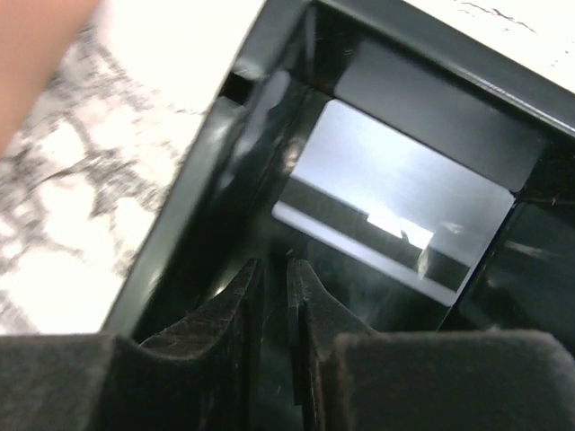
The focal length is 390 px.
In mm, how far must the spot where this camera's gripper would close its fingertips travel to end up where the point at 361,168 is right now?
54

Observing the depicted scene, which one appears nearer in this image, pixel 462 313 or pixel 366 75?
pixel 366 75

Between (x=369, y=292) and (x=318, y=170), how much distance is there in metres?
0.057

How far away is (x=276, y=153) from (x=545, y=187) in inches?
3.94

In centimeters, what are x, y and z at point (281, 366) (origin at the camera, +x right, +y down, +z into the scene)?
(-0.2, 6.7, 17.2)

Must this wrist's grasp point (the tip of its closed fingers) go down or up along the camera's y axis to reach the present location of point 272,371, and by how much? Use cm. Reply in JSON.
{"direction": "down", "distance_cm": 5.0}

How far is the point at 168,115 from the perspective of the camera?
0.557ft

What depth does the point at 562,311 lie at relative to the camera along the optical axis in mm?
112

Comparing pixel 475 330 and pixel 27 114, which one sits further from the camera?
pixel 27 114

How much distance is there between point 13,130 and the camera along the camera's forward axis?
17.3cm

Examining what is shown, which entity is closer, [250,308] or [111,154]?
[250,308]

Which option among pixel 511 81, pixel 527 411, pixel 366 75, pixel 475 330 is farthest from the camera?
pixel 475 330

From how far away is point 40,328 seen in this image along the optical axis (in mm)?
182

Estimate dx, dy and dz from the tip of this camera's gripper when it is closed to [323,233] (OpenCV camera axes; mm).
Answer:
(20, -11, 17)

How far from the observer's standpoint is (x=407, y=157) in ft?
0.529

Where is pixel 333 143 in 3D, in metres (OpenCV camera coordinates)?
(0.019, -0.030, 0.162)

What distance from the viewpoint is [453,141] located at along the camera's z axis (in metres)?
0.137

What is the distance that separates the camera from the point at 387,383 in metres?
0.031

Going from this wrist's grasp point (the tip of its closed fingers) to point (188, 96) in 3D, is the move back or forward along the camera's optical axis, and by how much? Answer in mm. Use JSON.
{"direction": "forward", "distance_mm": 19}

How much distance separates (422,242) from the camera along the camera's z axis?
16.5 centimetres

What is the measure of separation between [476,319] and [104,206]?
164 mm

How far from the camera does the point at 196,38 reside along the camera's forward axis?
0.166 m

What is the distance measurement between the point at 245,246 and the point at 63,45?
0.115 metres

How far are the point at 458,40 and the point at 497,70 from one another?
0.038ft

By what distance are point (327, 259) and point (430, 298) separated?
0.048 metres

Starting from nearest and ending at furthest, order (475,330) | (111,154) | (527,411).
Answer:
(527,411) → (475,330) → (111,154)

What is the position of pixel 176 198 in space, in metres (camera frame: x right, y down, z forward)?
(-0.026, -0.004, 0.093)
